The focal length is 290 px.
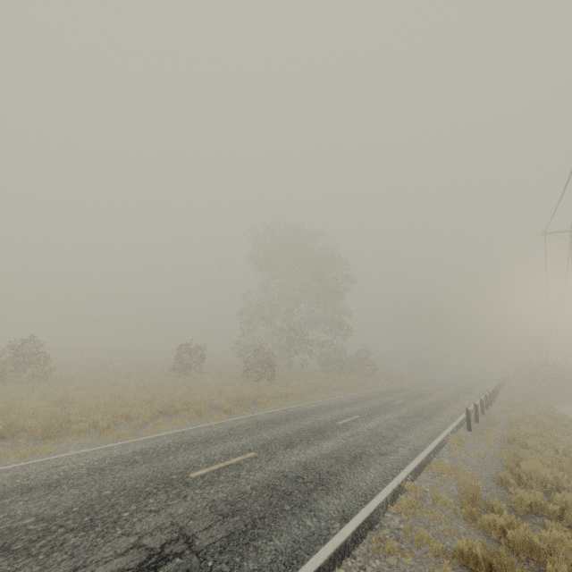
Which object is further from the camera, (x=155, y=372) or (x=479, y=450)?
(x=155, y=372)

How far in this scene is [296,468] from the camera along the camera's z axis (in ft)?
25.8

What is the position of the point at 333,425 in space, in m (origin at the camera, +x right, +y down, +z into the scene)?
(2.04, 5.98, 12.22)

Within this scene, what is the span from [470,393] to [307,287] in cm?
1859

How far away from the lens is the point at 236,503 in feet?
19.7

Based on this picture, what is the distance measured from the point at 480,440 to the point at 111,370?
2544cm

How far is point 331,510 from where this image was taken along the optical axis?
6.11 meters

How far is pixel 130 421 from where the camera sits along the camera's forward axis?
39.1 feet

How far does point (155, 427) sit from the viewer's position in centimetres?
1116

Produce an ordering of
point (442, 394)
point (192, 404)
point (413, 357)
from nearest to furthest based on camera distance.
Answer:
point (192, 404) < point (442, 394) < point (413, 357)

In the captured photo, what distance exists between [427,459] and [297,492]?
5.50 meters

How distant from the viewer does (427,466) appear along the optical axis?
353 inches

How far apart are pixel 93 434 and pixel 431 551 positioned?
10.6m

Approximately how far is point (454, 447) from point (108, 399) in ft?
51.6

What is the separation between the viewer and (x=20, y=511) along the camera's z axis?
5246 millimetres

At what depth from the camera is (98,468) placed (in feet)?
23.4

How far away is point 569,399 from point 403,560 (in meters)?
34.6

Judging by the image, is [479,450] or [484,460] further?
[479,450]

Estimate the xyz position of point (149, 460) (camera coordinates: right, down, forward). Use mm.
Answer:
(-3686, 4725, 7734)

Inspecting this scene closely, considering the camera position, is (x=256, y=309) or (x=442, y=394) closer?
(x=442, y=394)

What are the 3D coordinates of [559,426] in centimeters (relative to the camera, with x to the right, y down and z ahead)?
(1452, 746, 1516)

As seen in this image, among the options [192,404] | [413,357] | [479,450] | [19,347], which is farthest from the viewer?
[413,357]
